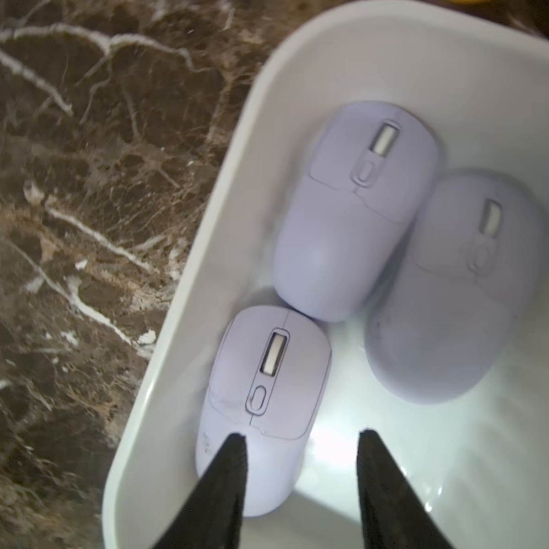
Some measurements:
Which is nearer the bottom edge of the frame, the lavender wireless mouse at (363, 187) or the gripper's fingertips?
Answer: the gripper's fingertips
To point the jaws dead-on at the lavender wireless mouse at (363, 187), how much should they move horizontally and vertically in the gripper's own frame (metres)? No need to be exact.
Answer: right 0.03 / up 0.06
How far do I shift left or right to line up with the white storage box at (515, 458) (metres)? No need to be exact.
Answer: right 0.10
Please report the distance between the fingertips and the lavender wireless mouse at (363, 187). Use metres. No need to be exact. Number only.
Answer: 0.10
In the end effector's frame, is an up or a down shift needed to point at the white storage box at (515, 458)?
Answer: down
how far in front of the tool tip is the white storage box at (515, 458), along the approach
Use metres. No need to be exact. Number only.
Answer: 0.03
